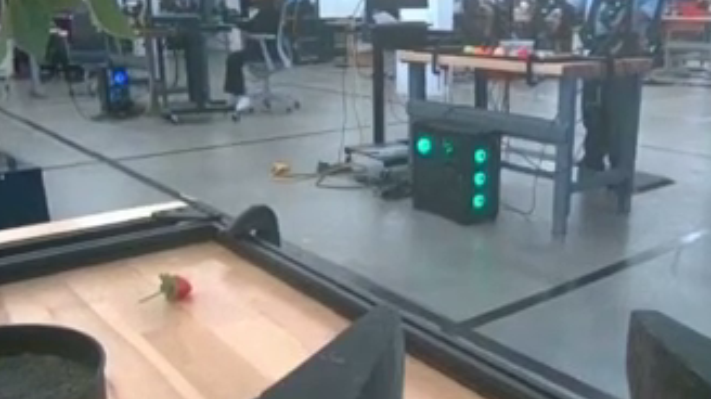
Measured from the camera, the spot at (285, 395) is 0.08 meters away.
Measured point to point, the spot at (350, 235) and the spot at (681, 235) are 1.46 meters apart.
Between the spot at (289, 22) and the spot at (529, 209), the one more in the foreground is the spot at (529, 209).
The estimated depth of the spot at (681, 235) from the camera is 2.91 meters.
